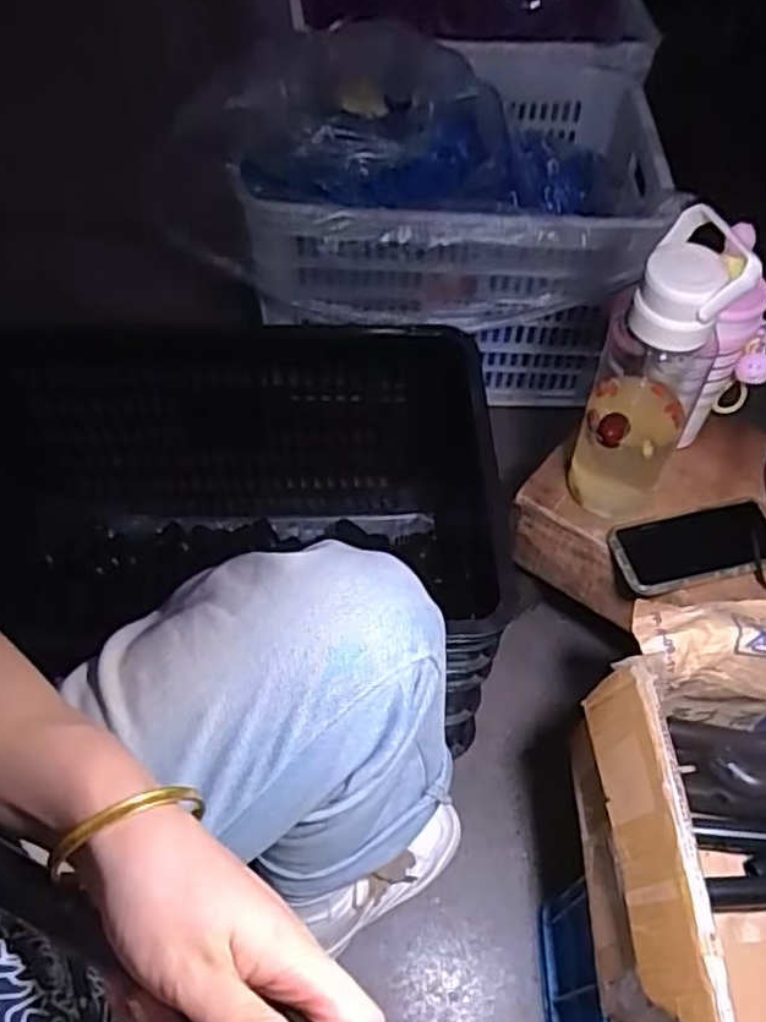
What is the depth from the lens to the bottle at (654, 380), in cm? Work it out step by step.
Edge pixels: (725, 222), (582, 509)
Real size across the line of sight ~ 28.2 cm
Size in the image = sqrt((725 - 582)**2 + (509 - 222)**2) = 321 px
Focal length ~ 790 px
Depth = focal length * real size / size in the image = 790 * 28.2 / 321 = 69.4 cm
